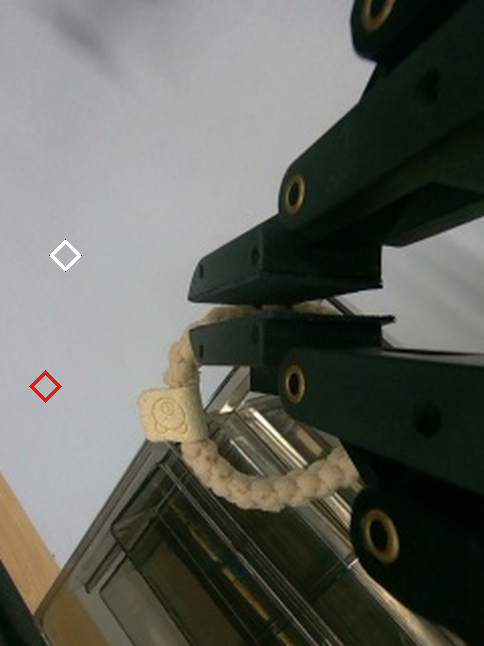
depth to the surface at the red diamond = 14.3 inches
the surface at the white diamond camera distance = 13.9 inches
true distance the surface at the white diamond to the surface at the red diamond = 4.3 inches
